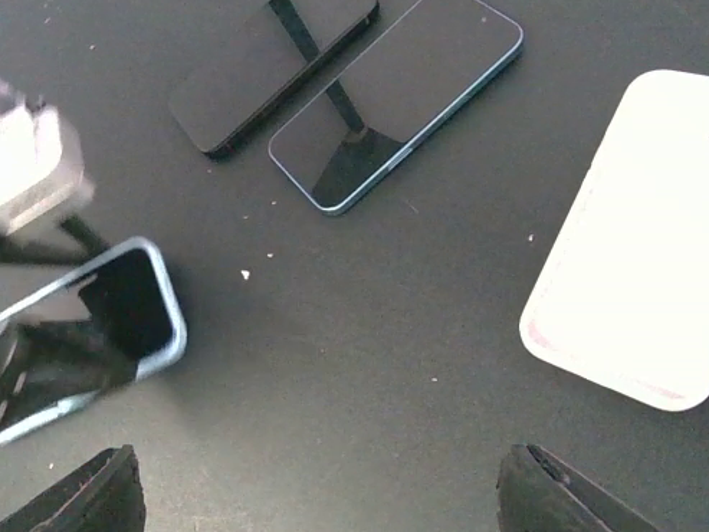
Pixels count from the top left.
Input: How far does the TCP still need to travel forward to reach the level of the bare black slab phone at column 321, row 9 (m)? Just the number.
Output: 0.334
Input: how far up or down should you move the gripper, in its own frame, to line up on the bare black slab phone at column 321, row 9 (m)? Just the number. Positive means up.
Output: +0.071
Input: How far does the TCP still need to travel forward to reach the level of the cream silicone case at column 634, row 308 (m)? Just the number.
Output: 0.143
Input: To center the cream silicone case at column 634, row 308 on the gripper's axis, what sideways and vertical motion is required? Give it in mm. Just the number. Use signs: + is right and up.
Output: (+137, -45)
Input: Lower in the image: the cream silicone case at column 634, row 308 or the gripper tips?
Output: The gripper tips.
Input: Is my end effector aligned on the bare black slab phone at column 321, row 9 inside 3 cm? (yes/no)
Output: No.
